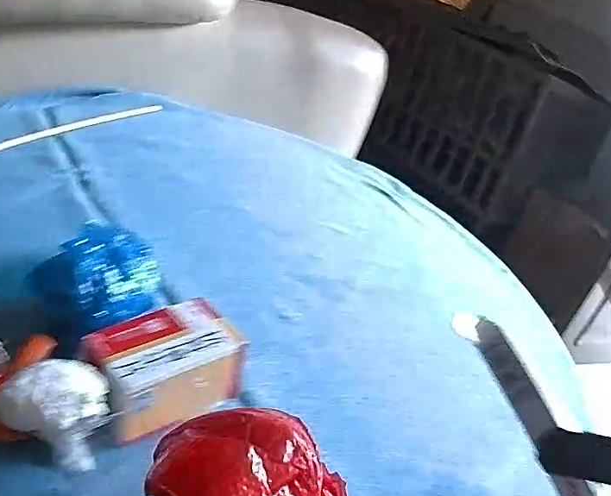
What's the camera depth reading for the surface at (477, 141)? Along the camera's viewing axis, the surface at (477, 141) is 2.084 m out.
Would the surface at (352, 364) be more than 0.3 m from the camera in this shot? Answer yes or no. yes
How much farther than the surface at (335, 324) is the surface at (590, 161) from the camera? Depth-wise, the surface at (590, 161) exceeds the surface at (335, 324) by 1.766 m.
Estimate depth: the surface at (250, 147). The camera is separated from the surface at (250, 147) by 0.724 m.
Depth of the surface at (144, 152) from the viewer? The surface at (144, 152) sits 0.625 m from the camera.
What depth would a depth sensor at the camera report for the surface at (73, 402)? From the look of it, the surface at (73, 402) is 0.225 m from the camera.
